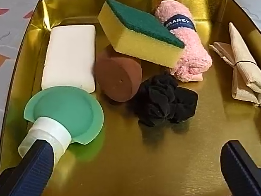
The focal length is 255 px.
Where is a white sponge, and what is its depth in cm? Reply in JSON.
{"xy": [70, 57], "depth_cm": 28.0}
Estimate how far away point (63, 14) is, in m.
0.35
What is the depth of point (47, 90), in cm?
24.1
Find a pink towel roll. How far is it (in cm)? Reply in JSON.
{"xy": [193, 60], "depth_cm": 27.0}
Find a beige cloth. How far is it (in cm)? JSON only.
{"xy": [246, 67], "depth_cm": 26.0}
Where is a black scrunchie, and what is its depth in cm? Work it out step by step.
Position in the image: (165, 99)
Edge pixels: (139, 87), (186, 121)
Span in the image = sqrt((186 - 139)^2 + (121 - 87)^2) = 58 px
Actual span: about 5.6 cm
Distance = focal length * actual span / span in the image = 255 * 5.6 / 58 = 24.6 cm
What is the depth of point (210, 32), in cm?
36.9
